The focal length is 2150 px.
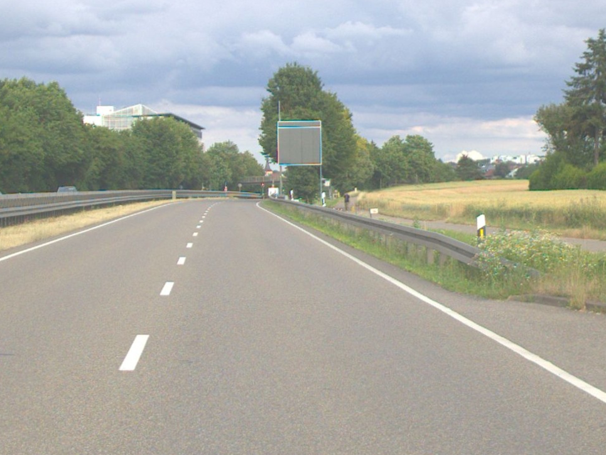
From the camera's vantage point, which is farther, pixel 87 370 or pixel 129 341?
pixel 129 341

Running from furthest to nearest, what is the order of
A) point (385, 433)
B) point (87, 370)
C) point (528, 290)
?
point (528, 290), point (87, 370), point (385, 433)

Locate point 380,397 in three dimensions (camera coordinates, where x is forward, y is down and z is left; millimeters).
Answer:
(15663, 1226, -561)

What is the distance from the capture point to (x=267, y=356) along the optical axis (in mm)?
19256

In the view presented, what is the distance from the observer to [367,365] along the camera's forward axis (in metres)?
18.4

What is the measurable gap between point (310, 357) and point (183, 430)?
5706 millimetres

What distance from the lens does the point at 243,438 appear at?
1321cm

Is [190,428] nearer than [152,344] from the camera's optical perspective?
Yes

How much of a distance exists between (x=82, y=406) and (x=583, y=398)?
366cm

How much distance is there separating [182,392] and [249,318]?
848 centimetres

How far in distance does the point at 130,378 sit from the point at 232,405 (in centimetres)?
220

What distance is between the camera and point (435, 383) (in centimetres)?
1688

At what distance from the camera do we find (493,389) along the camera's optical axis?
16422mm

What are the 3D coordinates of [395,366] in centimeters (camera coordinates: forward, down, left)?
(1835, 117, -79)

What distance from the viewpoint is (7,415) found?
14.5 meters

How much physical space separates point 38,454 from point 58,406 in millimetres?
2503

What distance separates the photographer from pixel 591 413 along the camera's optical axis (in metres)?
14.7

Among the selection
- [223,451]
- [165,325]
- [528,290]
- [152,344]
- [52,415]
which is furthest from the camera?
[528,290]

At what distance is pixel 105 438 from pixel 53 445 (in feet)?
1.37

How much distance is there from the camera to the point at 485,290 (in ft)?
100

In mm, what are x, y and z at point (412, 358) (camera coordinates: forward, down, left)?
(19419, 1172, -989)

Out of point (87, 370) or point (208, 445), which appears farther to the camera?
point (87, 370)

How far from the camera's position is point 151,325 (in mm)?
23089
